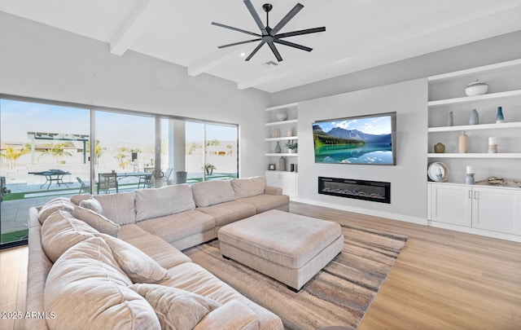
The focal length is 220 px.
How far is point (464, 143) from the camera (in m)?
3.86
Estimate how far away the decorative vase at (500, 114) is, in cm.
353.7
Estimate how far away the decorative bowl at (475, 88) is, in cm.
366.4
